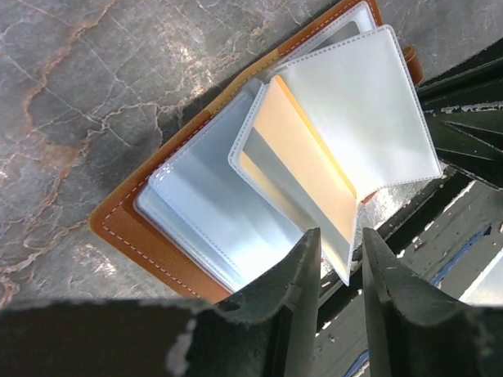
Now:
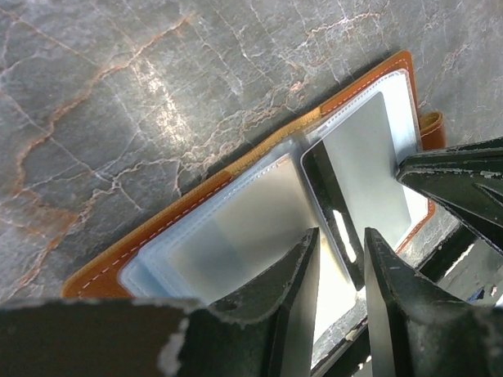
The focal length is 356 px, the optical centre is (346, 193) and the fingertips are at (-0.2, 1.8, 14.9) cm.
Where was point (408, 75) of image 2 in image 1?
[370, 10]
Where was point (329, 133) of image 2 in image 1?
[288, 72]
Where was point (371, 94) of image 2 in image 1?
[330, 32]
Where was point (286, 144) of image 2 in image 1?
[252, 84]
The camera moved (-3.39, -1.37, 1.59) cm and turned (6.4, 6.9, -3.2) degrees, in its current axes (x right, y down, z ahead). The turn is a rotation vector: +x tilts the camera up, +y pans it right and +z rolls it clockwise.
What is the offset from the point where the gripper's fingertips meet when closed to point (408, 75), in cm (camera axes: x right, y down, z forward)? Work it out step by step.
Match in image 1: (370, 10)
Lens distortion: small
Corrected for the turn = (370, 10) rotated by (-6.4, -6.9, 3.2) degrees = (336, 58)
Shift in x = 336 − 408 = -72 px
Pixels from centre = 336 − 346 = -10 px
Depth = (focal length × move right − pixels from centre × move ahead) ÷ shift = (356 × (-3.39) − (-10) × 1.59) ÷ (-72) = (-1206.84 − (-15.9)) ÷ (-72) = -1190.94 ÷ (-72) = 16.5 cm
Right of the camera = (x − centre x) × depth ÷ focal length = (408 − 346) × 16.5 ÷ 356 = 2.9 cm
Down from the camera = (y − centre y) × depth ÷ focal length = (75 − 193) × 16.5 ÷ 356 = -5.5 cm
From the fingertips = (right, down, depth) − fingertips = (2.9, -5.5, 16.5) − (-0.2, 1.8, 14.9) = (3.1, -7.3, 1.6) cm
Between the fingers? no
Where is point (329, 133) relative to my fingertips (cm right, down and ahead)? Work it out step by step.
Match in image 1: (288, 72)
Lens distortion: small
Corrected for the turn = (288, 72) rotated by (-6.4, -6.9, 3.2) degrees = (251, 108)
Shift in x = 251 − 329 = -78 px
Pixels from centre = 251 − 346 = -95 px
Depth = (focal length × move right − pixels from centre × move ahead) ÷ shift = (356 × (-3.39) − (-95) × 1.59) ÷ (-78) = (-1206.84 − (-151.05)) ÷ (-78) = -1055.79 ÷ (-78) = 13.5 cm
Right of the camera = (x − centre x) × depth ÷ focal length = (329 − 346) × 13.5 ÷ 356 = -0.6 cm
Down from the camera = (y − centre y) × depth ÷ focal length = (133 − 193) × 13.5 ÷ 356 = -2.3 cm
From the fingertips = (right, down, depth) − fingertips = (-0.6, -2.3, 13.5) − (-0.2, 1.8, 14.9) = (-0.4, -4.1, -1.4) cm
Between the fingers? no
